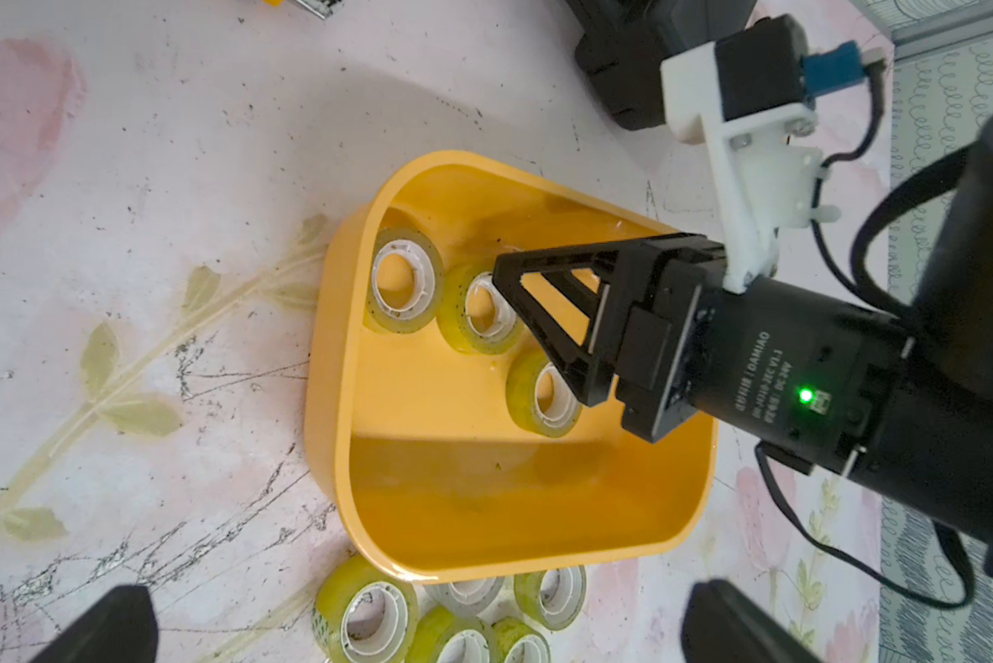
Measure the gap from the fingertips to the green-printed roll near (x=551, y=593). Use millimeters.
about 281 millimeters
find the forward offset of the yellowish roll near (x=405, y=268) from the fingertips along the approach axis
Use millimeters.
about 197 millimeters
How much do the fingers need to go left or right to get in line with the yellowish roll near (x=405, y=268), in millimeters?
left 8 millimeters
